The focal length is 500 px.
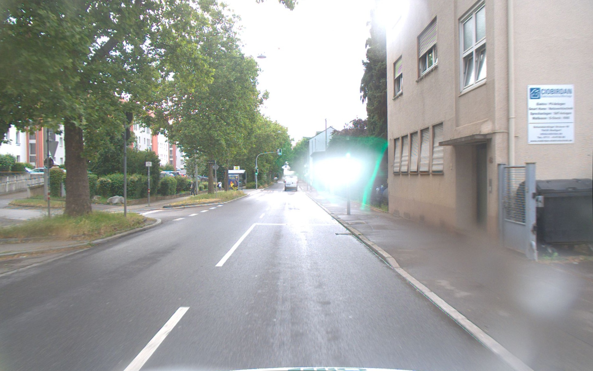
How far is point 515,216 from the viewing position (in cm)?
1057

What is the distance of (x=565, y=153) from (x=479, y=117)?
80.6 inches

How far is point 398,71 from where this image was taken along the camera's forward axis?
20712 mm

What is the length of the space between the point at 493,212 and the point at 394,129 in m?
10.9

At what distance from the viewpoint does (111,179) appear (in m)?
37.2

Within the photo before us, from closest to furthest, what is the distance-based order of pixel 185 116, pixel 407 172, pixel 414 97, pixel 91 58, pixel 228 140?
pixel 91 58, pixel 414 97, pixel 407 172, pixel 185 116, pixel 228 140

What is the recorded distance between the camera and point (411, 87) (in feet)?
59.8

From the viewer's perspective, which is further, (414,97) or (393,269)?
(414,97)

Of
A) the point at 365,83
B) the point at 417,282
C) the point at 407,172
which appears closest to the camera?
the point at 417,282

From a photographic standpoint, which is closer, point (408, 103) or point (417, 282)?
point (417, 282)

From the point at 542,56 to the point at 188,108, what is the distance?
30118mm

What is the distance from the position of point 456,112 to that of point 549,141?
3.06m

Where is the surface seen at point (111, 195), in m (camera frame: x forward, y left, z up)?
(38.57, 14.72, -0.98)

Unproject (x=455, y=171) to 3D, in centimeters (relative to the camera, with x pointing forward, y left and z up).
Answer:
(1357, -420, 29)

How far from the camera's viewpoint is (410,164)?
18581mm

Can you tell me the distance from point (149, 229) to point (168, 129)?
78.9ft

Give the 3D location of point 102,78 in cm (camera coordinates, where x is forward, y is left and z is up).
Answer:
(1506, 600, 300)

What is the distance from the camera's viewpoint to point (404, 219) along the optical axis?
18.5 meters

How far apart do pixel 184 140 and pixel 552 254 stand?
29.4 meters

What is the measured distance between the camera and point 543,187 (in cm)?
970

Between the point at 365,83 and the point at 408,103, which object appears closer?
the point at 408,103

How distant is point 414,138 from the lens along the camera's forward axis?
18312mm

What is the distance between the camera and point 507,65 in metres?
10.7
